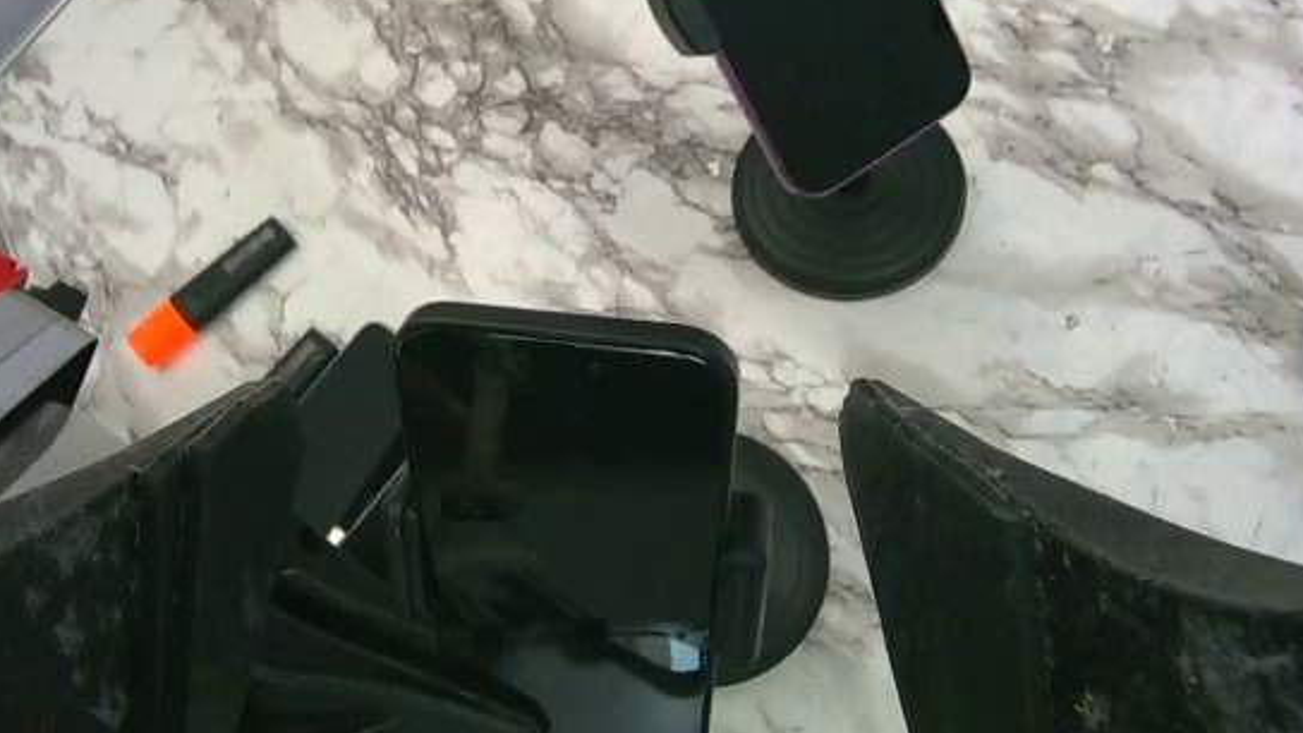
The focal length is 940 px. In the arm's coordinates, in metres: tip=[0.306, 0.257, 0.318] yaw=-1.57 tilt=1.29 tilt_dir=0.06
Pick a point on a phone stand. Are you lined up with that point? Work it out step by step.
Phone stand: at (858, 243)
Spot straight below the gripper: (622, 466)
Offset right in the picture: about 0.072 m
Offset up in the picture: about 0.151 m
Picture right, in the arm's axes = (cos(yaw), sin(yaw)) = (cos(-1.57), sin(-1.57)) = (0.001, -1.000)
Picture up, in the arm's axes = (-sin(yaw), cos(yaw)) = (1.000, 0.001)
Move = offset right * picture right + offset up * picture up = 0.072 * (0.001, -1.000) + 0.151 * (1.000, 0.001) = (0.151, -0.072) m
Target = tip + move = (0.306, 0.257) + (0.151, -0.072) = (0.457, 0.185) m
Length of the move = sqrt(0.151^2 + (-0.072)^2) = 0.167 m
Lined up (within 0.02 m)? 0.167 >= 0.02, so no
